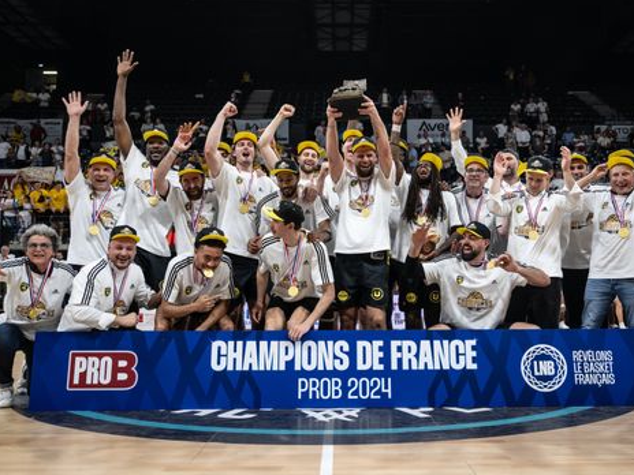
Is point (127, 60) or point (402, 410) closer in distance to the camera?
point (402, 410)

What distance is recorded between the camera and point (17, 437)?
15.2ft

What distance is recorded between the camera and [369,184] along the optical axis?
606 cm

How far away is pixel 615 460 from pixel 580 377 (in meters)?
1.54

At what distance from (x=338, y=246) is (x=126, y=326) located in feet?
5.98

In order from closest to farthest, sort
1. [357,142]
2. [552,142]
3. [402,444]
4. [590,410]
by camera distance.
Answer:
[402,444], [590,410], [357,142], [552,142]

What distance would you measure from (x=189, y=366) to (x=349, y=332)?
122 centimetres

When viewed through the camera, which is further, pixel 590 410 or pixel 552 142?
pixel 552 142

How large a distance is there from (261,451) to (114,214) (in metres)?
3.21

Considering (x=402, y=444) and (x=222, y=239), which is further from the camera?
(x=222, y=239)

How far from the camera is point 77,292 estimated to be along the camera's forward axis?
5.50m

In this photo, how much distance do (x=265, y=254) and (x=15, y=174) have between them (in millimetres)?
14836

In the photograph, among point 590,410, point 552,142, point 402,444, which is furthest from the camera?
point 552,142

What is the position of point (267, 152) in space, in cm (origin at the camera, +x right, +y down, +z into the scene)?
(-52, -89, 729)

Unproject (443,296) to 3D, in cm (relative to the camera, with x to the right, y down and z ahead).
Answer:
(108, 51, 592)

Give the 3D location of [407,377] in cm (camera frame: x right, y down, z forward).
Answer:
(69, 106, 529)

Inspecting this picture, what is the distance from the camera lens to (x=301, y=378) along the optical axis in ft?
17.4

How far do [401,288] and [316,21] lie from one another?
72.0 ft

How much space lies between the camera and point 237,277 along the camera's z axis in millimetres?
6279

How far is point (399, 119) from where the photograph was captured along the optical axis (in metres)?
6.53

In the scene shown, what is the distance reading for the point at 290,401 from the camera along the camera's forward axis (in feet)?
17.4

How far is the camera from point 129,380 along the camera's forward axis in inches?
211

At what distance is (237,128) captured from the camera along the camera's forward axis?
20.5 m
